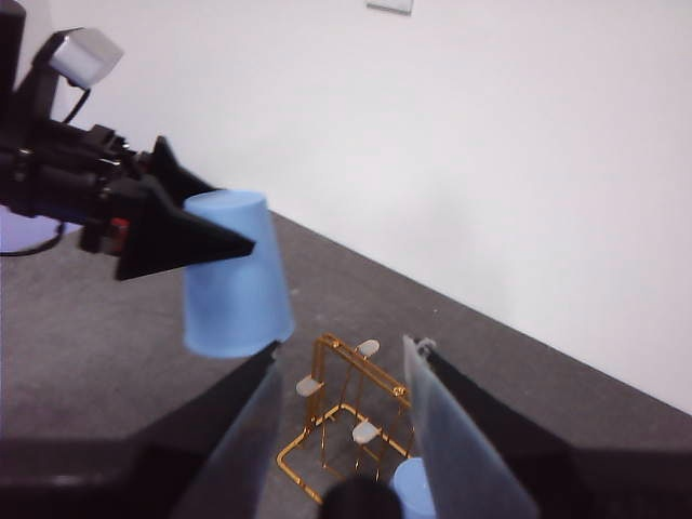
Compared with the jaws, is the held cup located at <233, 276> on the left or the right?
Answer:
Left
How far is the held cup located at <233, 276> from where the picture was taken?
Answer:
About 34.7 cm
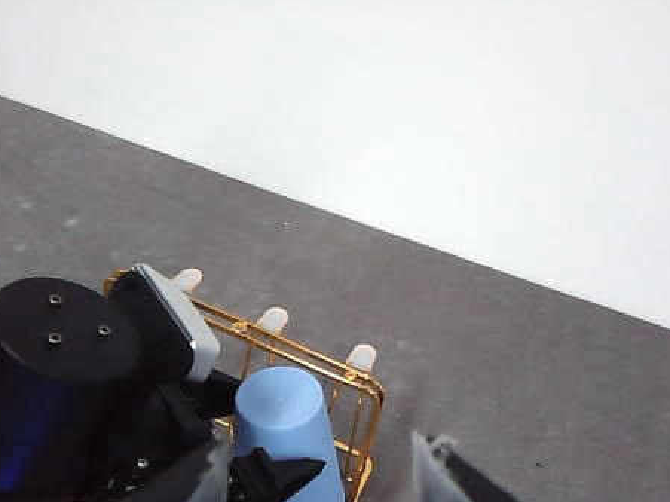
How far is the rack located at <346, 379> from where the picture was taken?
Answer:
About 48.5 cm
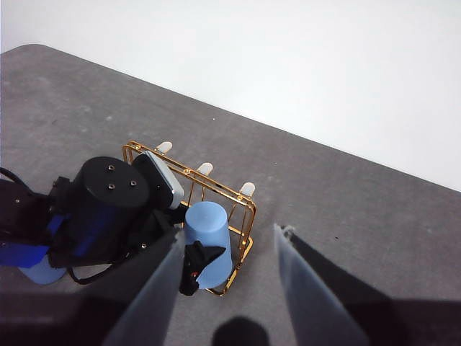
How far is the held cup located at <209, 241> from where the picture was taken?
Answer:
About 32.9 cm
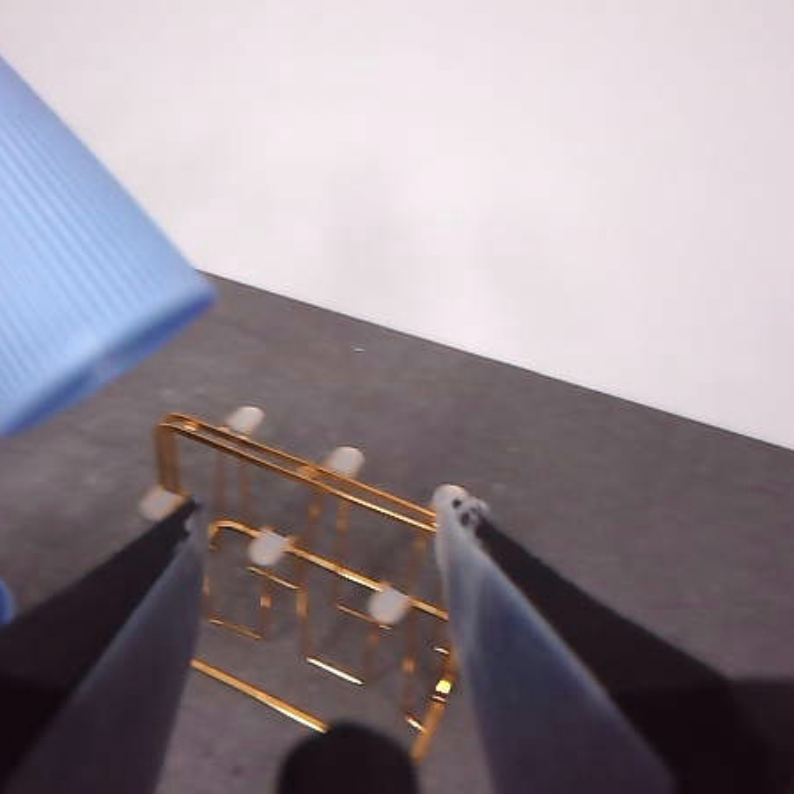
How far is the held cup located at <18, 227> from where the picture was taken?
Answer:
About 22.0 cm
